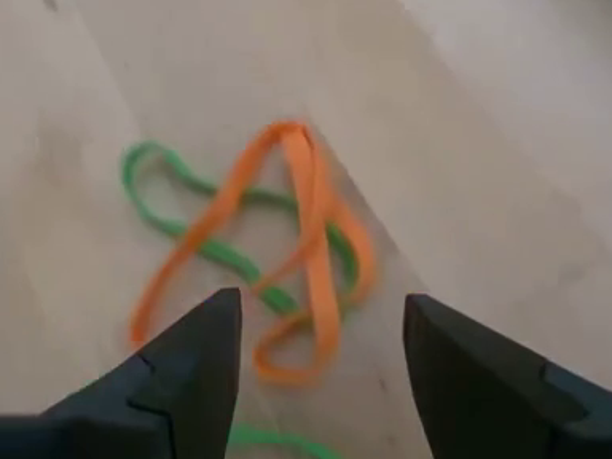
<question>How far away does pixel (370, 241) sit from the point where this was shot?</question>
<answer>I'd estimate 14.5 centimeters.</answer>
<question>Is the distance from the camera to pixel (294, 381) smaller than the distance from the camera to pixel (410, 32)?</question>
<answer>yes</answer>
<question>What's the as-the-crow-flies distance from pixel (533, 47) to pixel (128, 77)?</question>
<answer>Roughly 13.0 centimeters in a straight line.</answer>
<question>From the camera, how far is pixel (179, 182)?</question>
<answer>Its depth is about 15.1 centimeters.</answer>
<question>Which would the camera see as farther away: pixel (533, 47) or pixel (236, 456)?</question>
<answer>Pixel (533, 47), I'd say.</answer>
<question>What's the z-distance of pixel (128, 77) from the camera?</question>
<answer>Estimated at 16.3 centimeters.</answer>
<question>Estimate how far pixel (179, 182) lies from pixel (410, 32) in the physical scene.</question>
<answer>approx 8.9 centimeters</answer>
